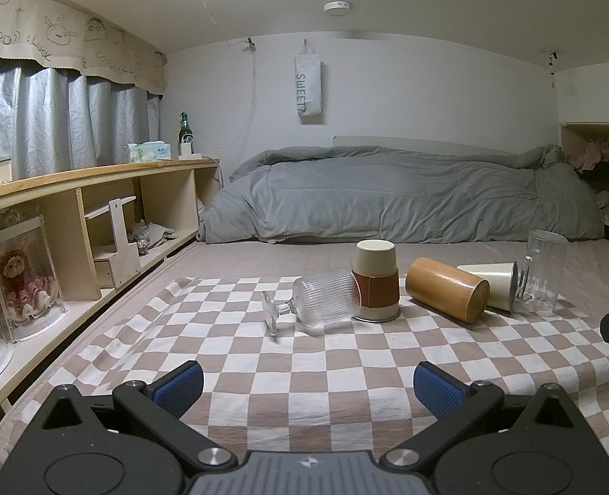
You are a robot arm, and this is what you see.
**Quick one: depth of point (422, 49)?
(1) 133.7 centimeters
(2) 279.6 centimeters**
(1)

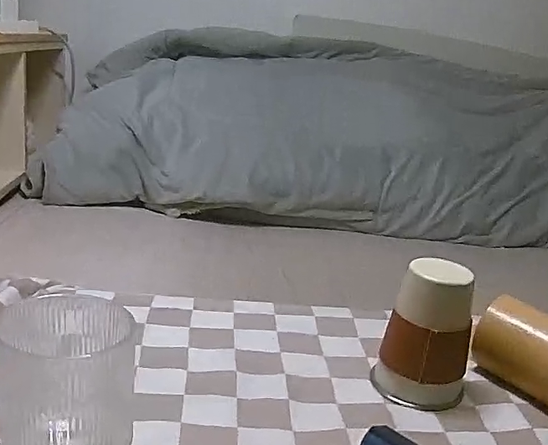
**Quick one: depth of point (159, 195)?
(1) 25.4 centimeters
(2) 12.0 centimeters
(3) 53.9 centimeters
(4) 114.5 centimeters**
(4)

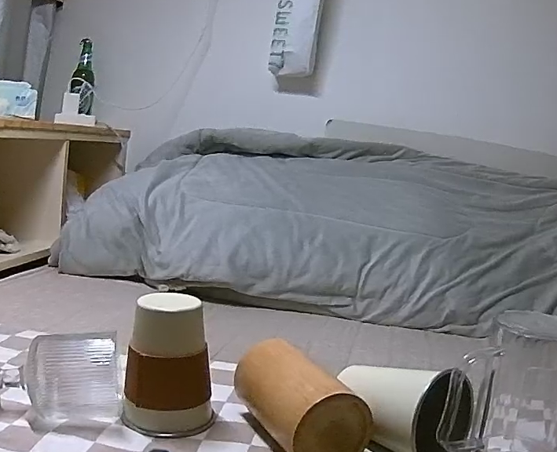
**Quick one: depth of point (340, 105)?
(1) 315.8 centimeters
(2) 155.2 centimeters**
(2)

